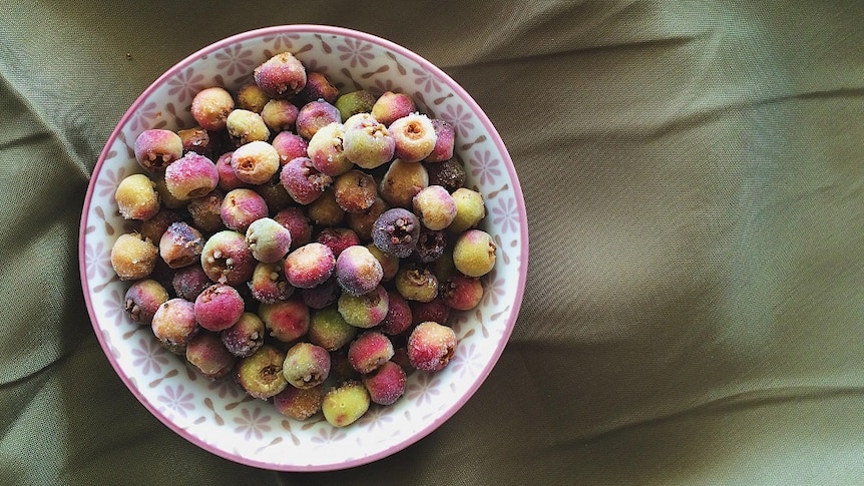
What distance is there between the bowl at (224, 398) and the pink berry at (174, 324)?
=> Somewhere around 3.5 centimeters.
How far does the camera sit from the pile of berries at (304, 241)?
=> About 31.8 centimeters.
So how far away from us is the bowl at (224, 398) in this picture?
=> 33.1 centimeters, roughly.
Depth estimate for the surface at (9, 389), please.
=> That's 33.7 centimeters.
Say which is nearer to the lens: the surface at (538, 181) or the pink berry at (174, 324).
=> The pink berry at (174, 324), by the look of it.
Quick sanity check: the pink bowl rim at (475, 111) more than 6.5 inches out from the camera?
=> yes
